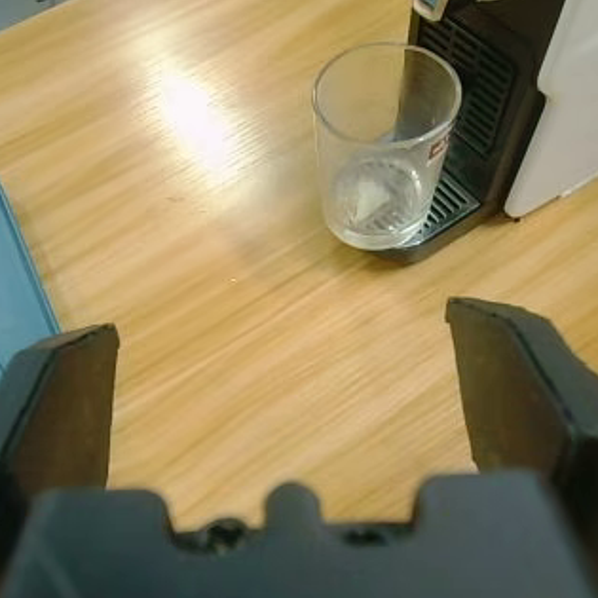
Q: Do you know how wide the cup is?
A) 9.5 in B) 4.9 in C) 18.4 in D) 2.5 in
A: D
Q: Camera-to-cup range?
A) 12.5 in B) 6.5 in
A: A
